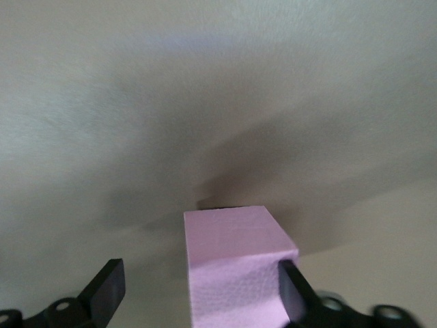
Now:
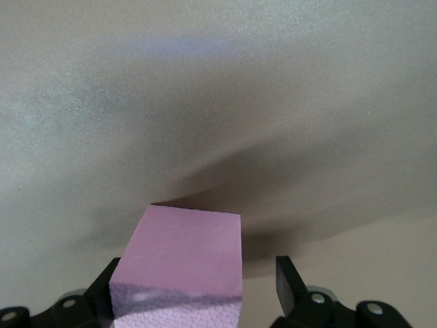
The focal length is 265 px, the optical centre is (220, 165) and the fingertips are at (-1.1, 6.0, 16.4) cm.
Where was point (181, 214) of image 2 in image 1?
[216, 213]
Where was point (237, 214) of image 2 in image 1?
[262, 205]
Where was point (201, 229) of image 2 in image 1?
[238, 218]
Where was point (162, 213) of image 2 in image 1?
[200, 215]
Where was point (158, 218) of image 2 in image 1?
[199, 219]
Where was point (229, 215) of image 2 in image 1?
[255, 207]
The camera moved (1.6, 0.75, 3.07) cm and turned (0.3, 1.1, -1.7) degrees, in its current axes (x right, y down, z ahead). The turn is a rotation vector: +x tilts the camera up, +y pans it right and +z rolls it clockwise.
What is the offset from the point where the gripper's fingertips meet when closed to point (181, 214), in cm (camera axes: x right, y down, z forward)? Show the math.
Match in image 1: (216, 213)
Lens distortion: small
With the camera's turn undone = (216, 213) rotated by (-0.3, -1.1, 1.7) degrees = (209, 214)
Shift in x = 209 - 181 = 28 px
Pixels from centre = 209 - 220 = -11 px
Depth = (focal length · move right - pixels from centre · move ahead) / shift = (265 · 1.6 - (-11) · 3.07) / 28 = (424 - (-33.77)) / 28 = 457.77 / 28 = 16.3 cm
Right of the camera = (x - centre x) · depth / focal length = (181 - 220) · 16.3 / 265 = -2.4 cm
Down from the camera = (y - centre y) · depth / focal length = (214 - 165) · 16.3 / 265 = 3.0 cm
Offset = (right, down, depth) - fingertips = (-2.4, 3.0, 16.3) - (-1.1, 6.0, 16.4) = (-1.3, -3.0, -0.1) cm
If I closed now, would that point be between the fingertips? no
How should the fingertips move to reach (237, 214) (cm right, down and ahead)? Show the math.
Match in image 1: (262, 205)
Lens distortion: small
With the camera's turn undone = (262, 205) rotated by (-0.3, -1.1, 1.7) degrees = (256, 207)
Shift in x = 256 - 237 = 19 px
Pixels from centre = 256 - 220 = 36 px
Depth = (focal length · move right - pixels from centre · move ahead) / shift = (265 · 1.6 - 36 · 3.07) / 19 = (424 - 110.52) / 19 = 313.48 / 19 = 16.5 cm
Right of the camera = (x - centre x) · depth / focal length = (237 - 220) · 16.5 / 265 = 1.1 cm
Down from the camera = (y - centre y) · depth / focal length = (214 - 165) · 16.5 / 265 = 3.1 cm
Offset = (right, down, depth) - fingertips = (1.1, 3.1, 16.5) - (-1.1, 6.0, 16.4) = (2.2, -2.9, 0.1) cm
If I closed now, would that point be between the fingertips? no
